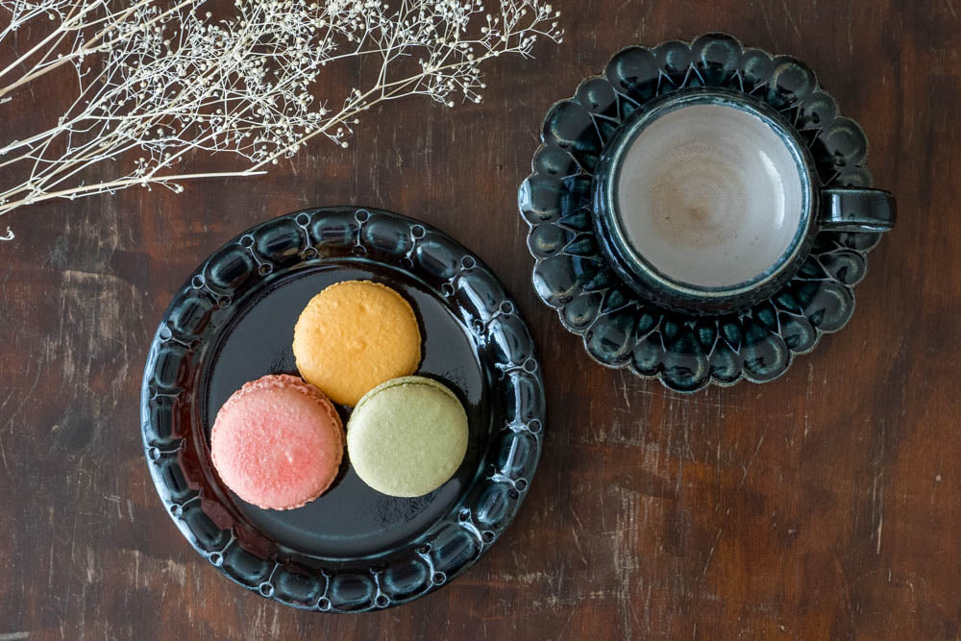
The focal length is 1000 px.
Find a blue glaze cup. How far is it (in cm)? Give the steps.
Location: (717, 202)
Edges: (593, 196), (893, 210)
Size in the image = √((893 − 593)² + (210 − 196)²) = 300 px
Physical size ≈ 10.2 cm
Distance from the camera = focal length × physical size ÷ size in the image = 1000 × 10.2 ÷ 300 = 34.0 cm
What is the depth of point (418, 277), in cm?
38.0
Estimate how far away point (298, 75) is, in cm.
37.5
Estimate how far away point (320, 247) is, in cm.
37.5
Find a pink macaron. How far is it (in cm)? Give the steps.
Location: (278, 442)
Edges: (274, 508), (281, 374)
Size in the image = √((281 − 274)² + (508 − 374)²) = 134 px
Physical size ≈ 4.9 cm
Distance from the camera = focal length × physical size ÷ size in the image = 1000 × 4.9 ÷ 134 = 36.6 cm
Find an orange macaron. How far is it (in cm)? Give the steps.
Location: (356, 339)
Edges: (297, 363), (414, 315)
Size in the image = √((414 − 297)² + (363 − 315)²) = 126 px
Physical size ≈ 4.6 cm
Distance from the camera = focal length × physical size ÷ size in the image = 1000 × 4.6 ÷ 126 = 36.5 cm
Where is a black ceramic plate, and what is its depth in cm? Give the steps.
Location: (351, 513)
Edges: (270, 222), (414, 597)
Size in the image = √((414 − 270)² + (597 − 222)²) = 402 px
Physical size ≈ 15.0 cm
Distance from the camera = focal length × physical size ÷ size in the image = 1000 × 15.0 ÷ 402 = 37.3 cm
